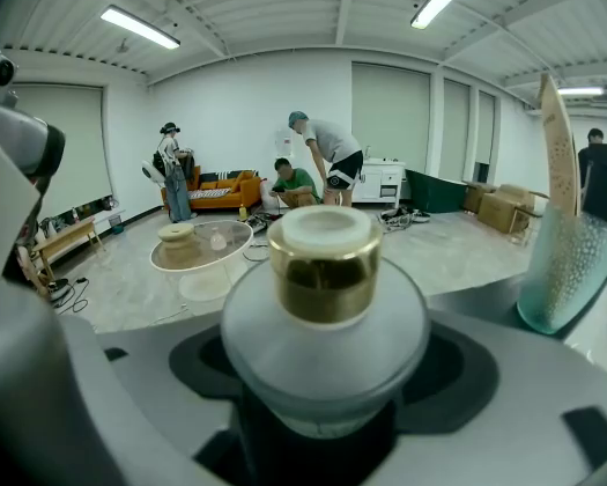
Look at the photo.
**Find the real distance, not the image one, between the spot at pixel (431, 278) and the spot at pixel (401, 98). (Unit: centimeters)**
That's roughly 287 cm.

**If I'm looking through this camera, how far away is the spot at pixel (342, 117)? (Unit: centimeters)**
The camera is 221 cm from the spot at pixel (342, 117).

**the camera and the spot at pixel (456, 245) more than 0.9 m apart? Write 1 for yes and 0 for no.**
1

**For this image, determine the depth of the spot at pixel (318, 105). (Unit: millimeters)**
It's 2170 mm away.

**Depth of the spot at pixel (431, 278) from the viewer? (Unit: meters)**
1.13 m from the camera.

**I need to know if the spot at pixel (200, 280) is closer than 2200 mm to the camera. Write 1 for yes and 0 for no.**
1

